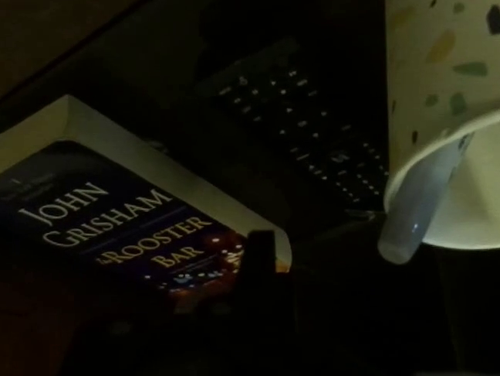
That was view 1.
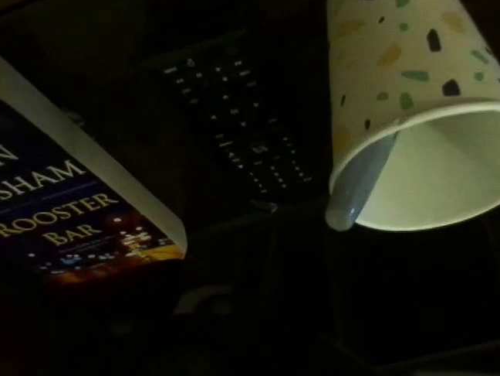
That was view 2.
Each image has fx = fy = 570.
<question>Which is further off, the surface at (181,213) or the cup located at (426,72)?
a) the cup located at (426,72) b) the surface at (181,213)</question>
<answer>b) the surface at (181,213)</answer>
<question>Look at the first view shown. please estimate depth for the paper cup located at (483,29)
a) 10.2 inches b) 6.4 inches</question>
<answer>b) 6.4 inches</answer>
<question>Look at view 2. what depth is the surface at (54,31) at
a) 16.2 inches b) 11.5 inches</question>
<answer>b) 11.5 inches</answer>
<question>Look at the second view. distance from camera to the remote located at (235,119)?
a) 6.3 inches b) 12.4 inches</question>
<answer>b) 12.4 inches</answer>
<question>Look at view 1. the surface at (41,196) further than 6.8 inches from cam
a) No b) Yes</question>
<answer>b) Yes</answer>
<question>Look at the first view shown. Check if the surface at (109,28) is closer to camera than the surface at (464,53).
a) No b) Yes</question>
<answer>a) No</answer>
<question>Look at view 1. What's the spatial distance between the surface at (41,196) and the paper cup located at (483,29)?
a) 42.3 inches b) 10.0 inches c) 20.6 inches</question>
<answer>b) 10.0 inches</answer>
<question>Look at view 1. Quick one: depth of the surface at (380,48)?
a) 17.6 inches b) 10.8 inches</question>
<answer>b) 10.8 inches</answer>
